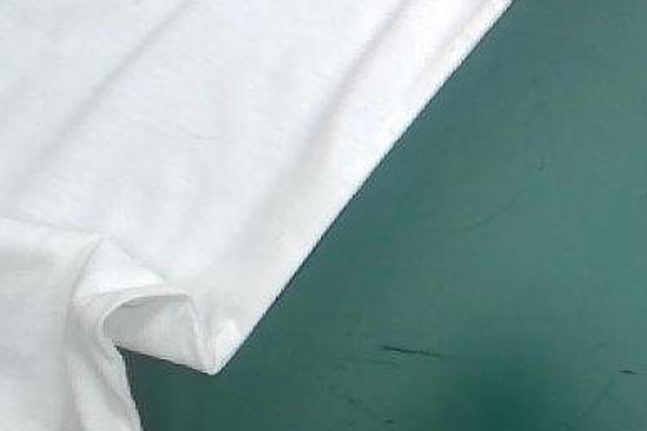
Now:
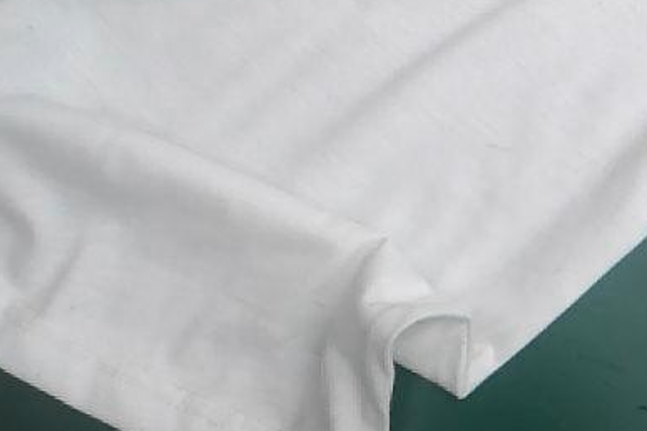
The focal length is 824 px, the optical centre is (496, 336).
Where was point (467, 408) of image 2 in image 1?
[227, 382]
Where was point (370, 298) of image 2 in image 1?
[81, 293]
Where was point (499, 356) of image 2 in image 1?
[241, 329]
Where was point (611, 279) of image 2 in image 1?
[331, 237]
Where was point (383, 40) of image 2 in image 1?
[77, 62]
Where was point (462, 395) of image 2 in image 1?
[212, 370]
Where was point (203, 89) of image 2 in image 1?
out of view
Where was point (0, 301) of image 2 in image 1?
out of view
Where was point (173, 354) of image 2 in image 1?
out of view
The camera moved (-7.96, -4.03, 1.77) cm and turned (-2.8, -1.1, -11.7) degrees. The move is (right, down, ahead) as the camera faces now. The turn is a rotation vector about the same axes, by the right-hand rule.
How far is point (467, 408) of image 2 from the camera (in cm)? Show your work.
Same point in image 1: (227, 382)
Lens distortion: small
Corrected for the turn = (227, 382) rotated by (2.8, 1.1, 11.7) degrees = (245, 288)
Disparity in x = 245 - 467 = -222 px
Pixels from centre = 245 - 496 = -251 px
Depth = (focal length * move right - pixels from centre * move ahead) / disparity = (824 * (-7.96) - (-251) * 1.77) / (-222) = (-6559.04 - (-444.27)) / (-222) = -6114.77 / (-222) = 27.5 cm
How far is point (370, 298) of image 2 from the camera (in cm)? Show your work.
Same point in image 1: (81, 293)
Lens distortion: small
Corrected for the turn = (81, 293) rotated by (2.8, 1.1, 11.7) degrees = (119, 172)
Disparity in x = 119 - 370 = -251 px
Pixels from centre = 119 - 496 = -377 px
Depth = (focal length * move right - pixels from centre * move ahead) / disparity = (824 * (-7.96) - (-377) * 1.77) / (-251) = (-6559.04 - (-667.29)) / (-251) = -5891.75 / (-251) = 23.5 cm
